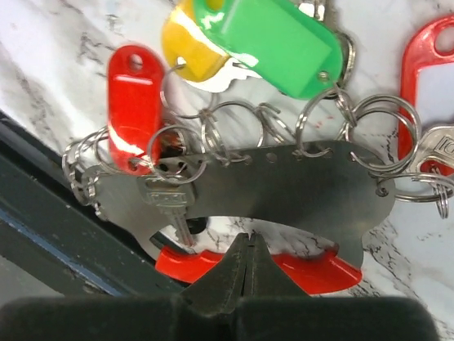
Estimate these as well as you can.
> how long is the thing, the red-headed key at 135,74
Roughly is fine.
The longest visible dimension of the red-headed key at 135,74 is 0.05 m.
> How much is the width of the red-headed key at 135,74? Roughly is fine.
The width of the red-headed key at 135,74 is 0.02 m.
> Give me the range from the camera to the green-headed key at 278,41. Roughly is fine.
The distance between the camera and the green-headed key at 278,41 comes out to 0.09 m.
